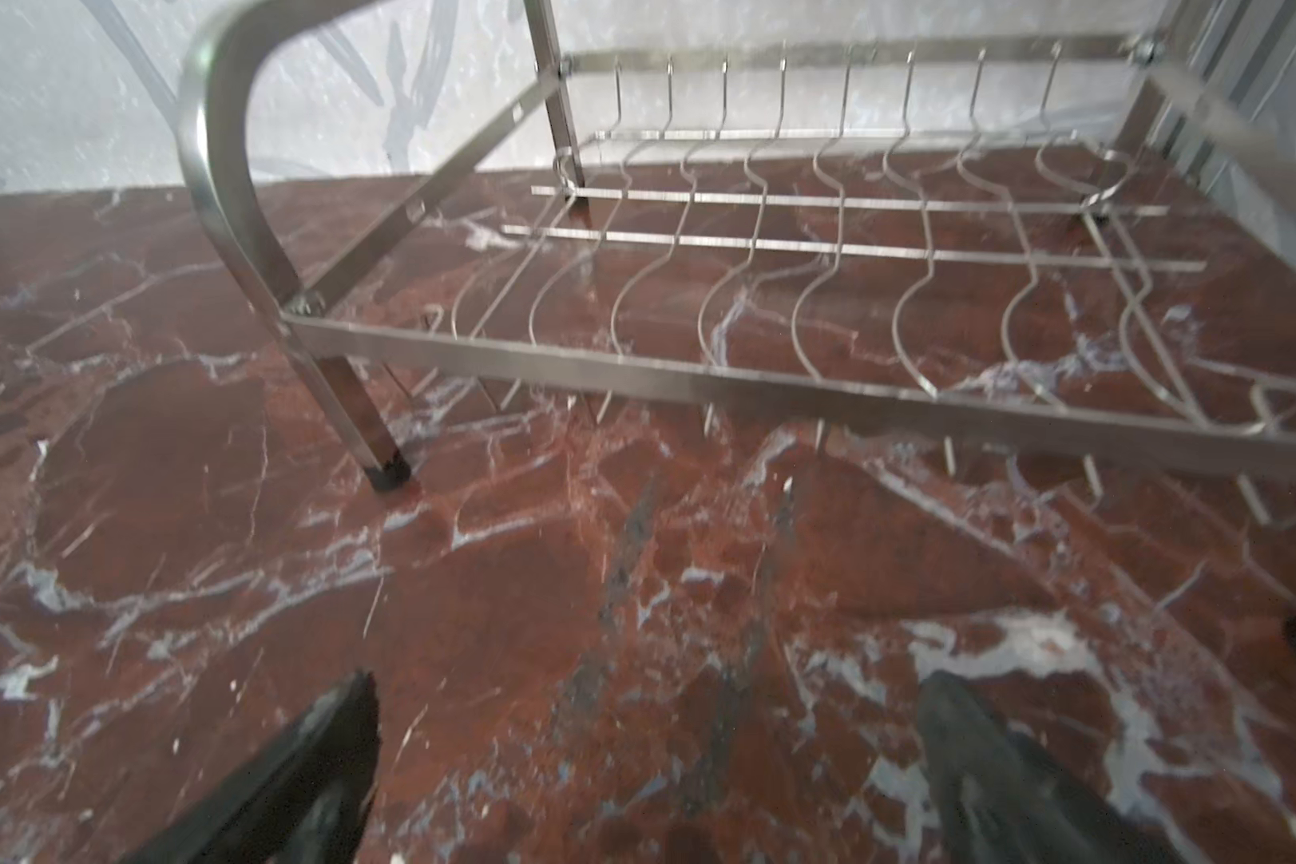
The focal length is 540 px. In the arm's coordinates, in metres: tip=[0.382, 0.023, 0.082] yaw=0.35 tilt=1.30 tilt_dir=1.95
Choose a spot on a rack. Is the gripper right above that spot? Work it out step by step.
Rack: pixel (711, 386)
Spot straight below the gripper: (662, 809)
Error right in the picture ≈ 0.019 m
Error up in the picture ≈ 0.062 m
Picture right, in the arm's axes = (cos(yaw), sin(yaw)) = (cos(0.35), sin(0.35)) = (0.939, 0.343)
Picture up, in the arm's axes = (-sin(yaw), cos(yaw)) = (-0.343, 0.939)
Move = error right × picture right + error up × picture up = 0.019 × (0.939, 0.343) + 0.062 × (-0.343, 0.939) = (-0.003, 0.065) m
Target = tip + move = (0.382, 0.023) + (-0.003, 0.065) = (0.379, 0.088) m
Distance to move = √((-0.003)² + 0.065²) = 0.065 m
Lined up (within 0.02 m)? 0.065 ≥ 0.02, so no
